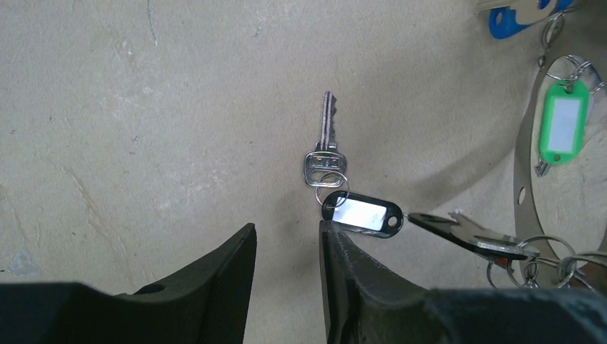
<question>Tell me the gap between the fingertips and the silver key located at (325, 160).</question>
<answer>1.8 inches.</answer>
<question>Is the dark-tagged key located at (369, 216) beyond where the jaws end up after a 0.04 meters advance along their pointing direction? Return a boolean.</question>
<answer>False</answer>
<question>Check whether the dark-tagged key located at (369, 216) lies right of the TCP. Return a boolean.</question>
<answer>True</answer>
